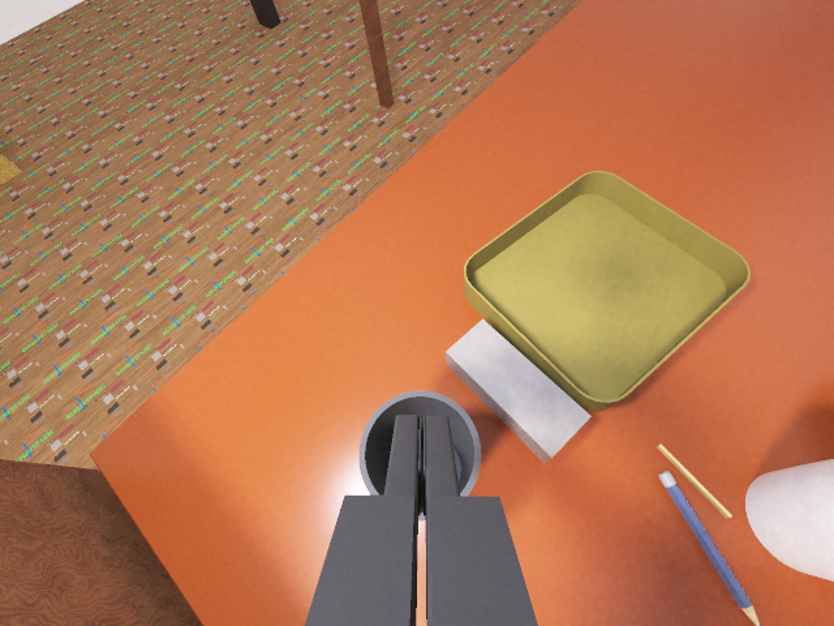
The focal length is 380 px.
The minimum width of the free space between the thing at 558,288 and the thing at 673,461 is 4.9 cm.
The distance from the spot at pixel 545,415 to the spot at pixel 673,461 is 12.2 cm.
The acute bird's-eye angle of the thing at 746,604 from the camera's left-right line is 70°.
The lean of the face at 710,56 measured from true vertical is 90°.
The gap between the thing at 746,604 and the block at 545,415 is 7.3 cm.
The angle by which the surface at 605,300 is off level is 0°.
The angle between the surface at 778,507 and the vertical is 3°.
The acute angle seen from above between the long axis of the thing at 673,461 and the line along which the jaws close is 54°.
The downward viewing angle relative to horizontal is 62°.
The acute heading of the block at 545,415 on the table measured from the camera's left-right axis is 49°.
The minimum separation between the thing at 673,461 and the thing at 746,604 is 0.9 cm.
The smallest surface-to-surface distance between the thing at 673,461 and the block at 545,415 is 6.7 cm.
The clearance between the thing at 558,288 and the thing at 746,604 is 6.6 cm.
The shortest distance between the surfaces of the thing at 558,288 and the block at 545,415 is 0.8 cm.
